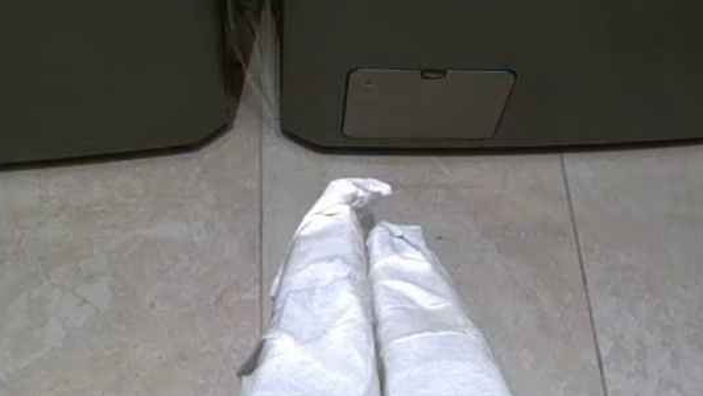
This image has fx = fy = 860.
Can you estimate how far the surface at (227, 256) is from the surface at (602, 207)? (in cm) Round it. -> 43 cm
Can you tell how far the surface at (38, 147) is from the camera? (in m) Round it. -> 0.95 m
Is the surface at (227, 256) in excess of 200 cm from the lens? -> No
